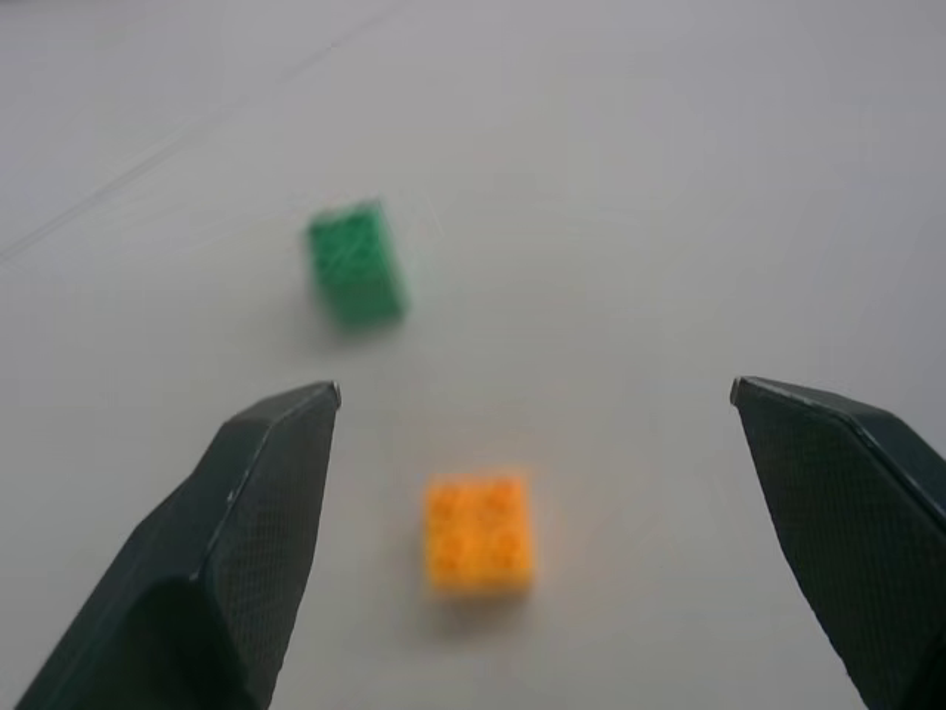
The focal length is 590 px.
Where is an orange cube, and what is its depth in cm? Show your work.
Pixel: (478, 553)
Endpoints: (426, 538), (529, 529)
Size in pixels = √((529 - 426)² + (538 - 529)²) = 103 px
Actual size ≈ 3.1 cm
Distance from the camera = focal length × actual size / size in pixels = 590 × 3.1 / 103 = 17.8 cm
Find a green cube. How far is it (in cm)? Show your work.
Pixel: (352, 258)
Endpoints: (315, 276), (392, 257)
Size in pixels = √((392 - 315)² + (276 - 257)²) = 79 px
Actual size ≈ 3.0 cm
Distance from the camera = focal length × actual size / size in pixels = 590 × 3.0 / 79 = 22.4 cm
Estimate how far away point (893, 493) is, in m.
0.064
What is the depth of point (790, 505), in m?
0.084
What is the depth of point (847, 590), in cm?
7.1
